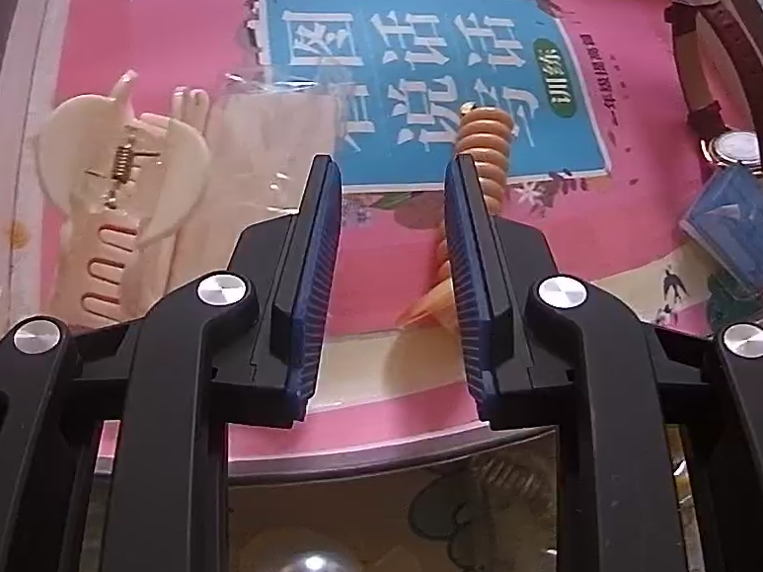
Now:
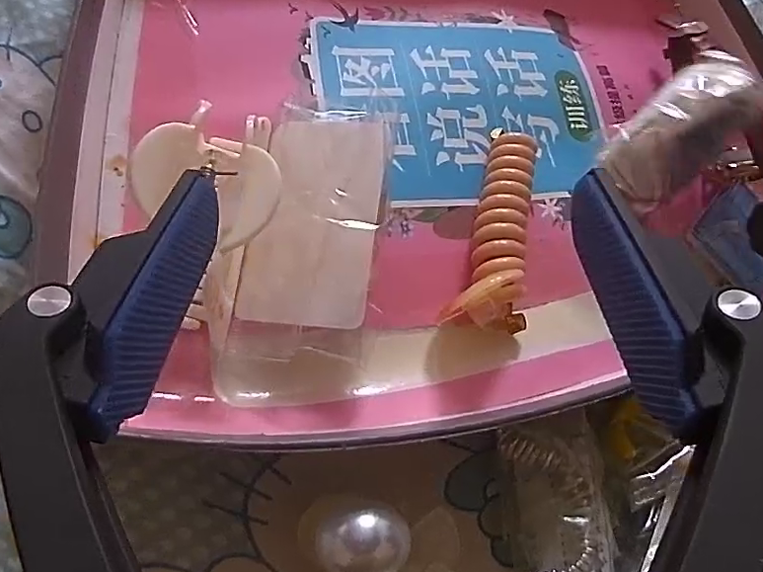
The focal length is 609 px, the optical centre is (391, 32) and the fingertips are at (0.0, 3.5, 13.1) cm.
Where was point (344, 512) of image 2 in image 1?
[290, 552]
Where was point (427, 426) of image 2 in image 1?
[387, 450]
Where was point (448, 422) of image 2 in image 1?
[410, 445]
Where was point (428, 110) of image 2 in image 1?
[390, 81]
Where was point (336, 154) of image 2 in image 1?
[279, 131]
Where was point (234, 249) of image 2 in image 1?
[161, 240]
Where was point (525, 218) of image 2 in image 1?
[500, 205]
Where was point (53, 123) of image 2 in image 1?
out of view
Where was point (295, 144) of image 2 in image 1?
[235, 120]
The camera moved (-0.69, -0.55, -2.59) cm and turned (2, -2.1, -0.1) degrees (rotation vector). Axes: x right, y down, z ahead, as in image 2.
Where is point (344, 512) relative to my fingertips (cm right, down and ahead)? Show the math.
In image 1: (290, 552)
Lens distortion: too large to triangulate
Depth by eye ≈ 11.0 cm
Right of the camera ≈ -1.1 cm
Down from the camera ≈ 11.3 cm
From the fingertips = (right, down, depth) - fingertips = (-1.1, 11.3, 11.0) - (0.0, 3.5, 13.1) = (-1.1, 7.8, -2.1) cm
Would the fingertips close on that exact spot? no
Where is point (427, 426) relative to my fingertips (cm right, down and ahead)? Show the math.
In image 1: (387, 450)
Lens distortion: too large to triangulate
Depth by eye ≈ 12.3 cm
Right of the camera ≈ 0.9 cm
Down from the camera ≈ 9.4 cm
From the fingertips = (right, down, depth) - fingertips = (0.9, 9.4, 12.3) - (0.0, 3.5, 13.1) = (0.9, 5.9, -0.8) cm
Would the fingertips close on that exact spot? no
